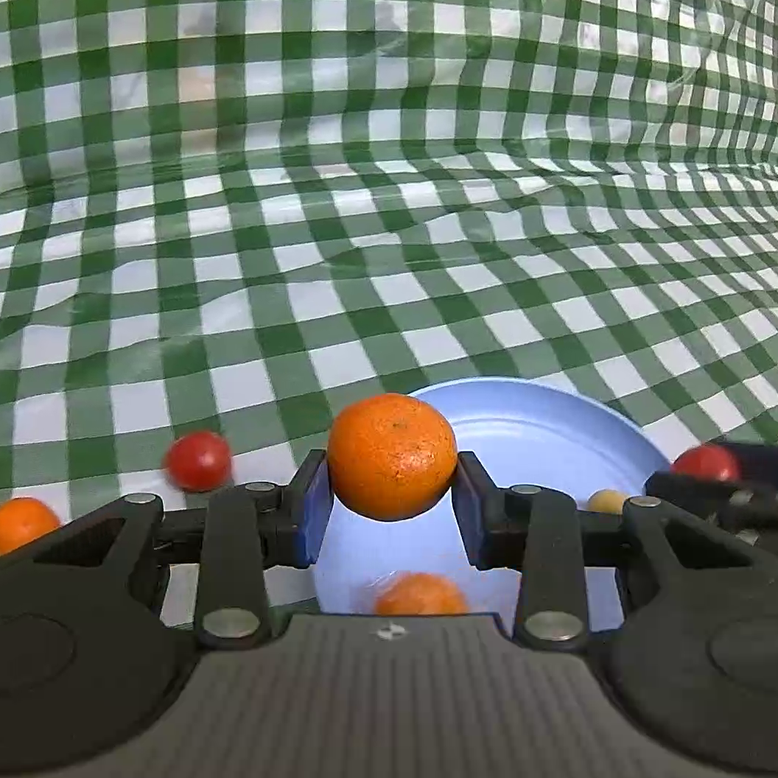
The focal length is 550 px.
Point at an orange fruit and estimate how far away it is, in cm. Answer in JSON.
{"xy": [392, 449], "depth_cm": 13.8}
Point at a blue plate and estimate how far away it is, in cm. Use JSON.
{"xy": [535, 432], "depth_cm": 30.2}
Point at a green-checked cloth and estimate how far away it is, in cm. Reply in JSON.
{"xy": [240, 136], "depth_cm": 47.4}
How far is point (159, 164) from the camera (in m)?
0.452
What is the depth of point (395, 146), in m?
0.544
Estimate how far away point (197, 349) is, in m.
0.323
